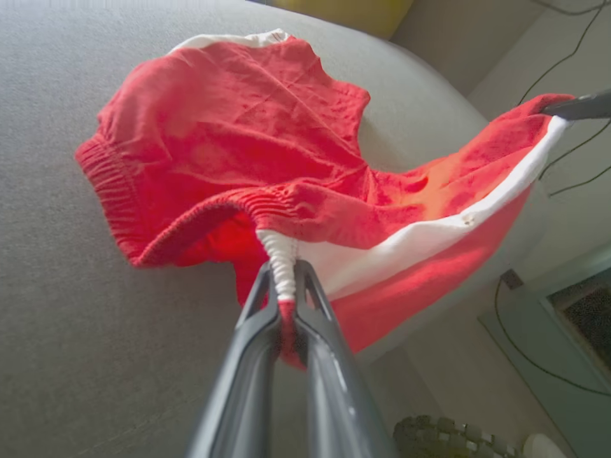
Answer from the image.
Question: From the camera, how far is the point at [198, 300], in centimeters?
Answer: 18.8 cm.

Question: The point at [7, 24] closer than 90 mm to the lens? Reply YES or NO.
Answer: NO.

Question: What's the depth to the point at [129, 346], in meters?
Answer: 0.161 m.

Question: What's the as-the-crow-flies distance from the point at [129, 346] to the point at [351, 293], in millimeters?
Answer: 121 mm.

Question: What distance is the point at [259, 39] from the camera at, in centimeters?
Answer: 32.3 cm.

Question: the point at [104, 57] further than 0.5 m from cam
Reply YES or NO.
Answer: NO.

